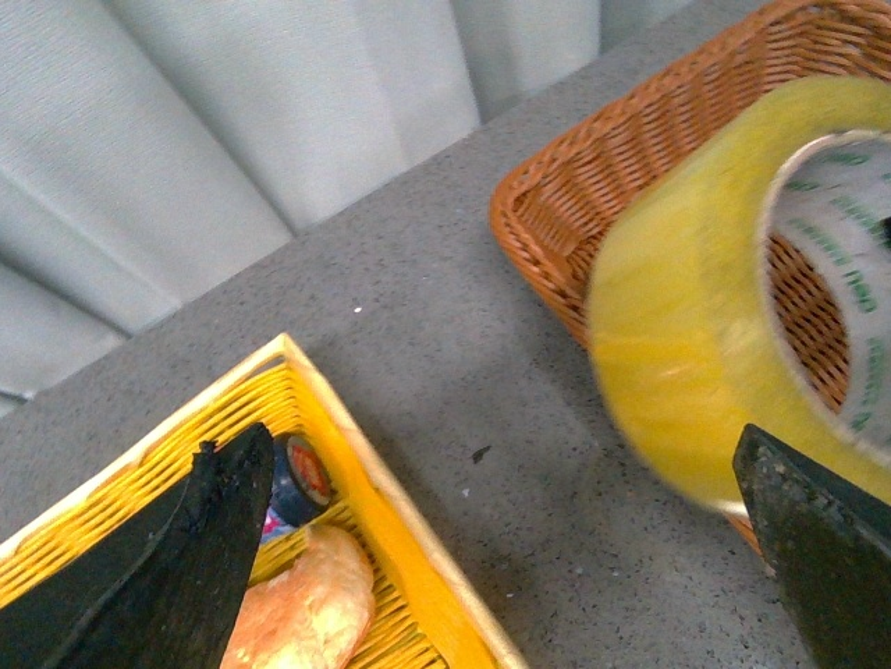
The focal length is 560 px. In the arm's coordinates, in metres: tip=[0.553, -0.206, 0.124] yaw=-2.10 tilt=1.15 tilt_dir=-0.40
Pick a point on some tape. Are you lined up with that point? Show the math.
Tape: pixel (696, 363)
Spot straight below the gripper: (576, 619)
Offset right in the image ≈ 0.049 m
Offset up in the image ≈ 0.041 m
Image right, in the arm's axes = (cos(yaw), sin(yaw)) = (cos(-2.10), sin(-2.10)) = (-0.505, -0.863)
Image up, in the arm's axes = (-sin(yaw), cos(yaw)) = (0.863, -0.505)
Move = offset right · image right + offset up · image up = 0.049 · (-0.505, -0.863) + 0.041 · (0.863, -0.505) = (0.011, -0.063) m
New position = tip + move = (0.553, -0.206) + (0.011, -0.063) = (0.564, -0.269) m
Distance to move = √(0.011² + (-0.063)²) = 0.064 m
Lined up (within 0.02 m)? 0.064 ≥ 0.02, so no
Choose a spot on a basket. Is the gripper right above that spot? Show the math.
Basket: pixel (613, 183)
Spot straight below the gripper: (576, 619)
Offset right in the image ≈ 0.055 m
Offset up in the image ≈ 0.225 m
Image right, in the arm's axes = (cos(yaw), sin(yaw)) = (cos(-2.10), sin(-2.10)) = (-0.505, -0.863)
Image up, in the arm's axes = (-sin(yaw), cos(yaw)) = (0.863, -0.505)
Move = offset right · image right + offset up · image up = 0.055 · (-0.505, -0.863) + 0.225 · (0.863, -0.505) = (0.166, -0.161) m
New position = tip + move = (0.553, -0.206) + (0.166, -0.161) = (0.719, -0.367) m
Distance to move = √(0.166² + (-0.161)²) = 0.231 m
Lined up (within 0.02 m)? 0.231 ≥ 0.02, so no
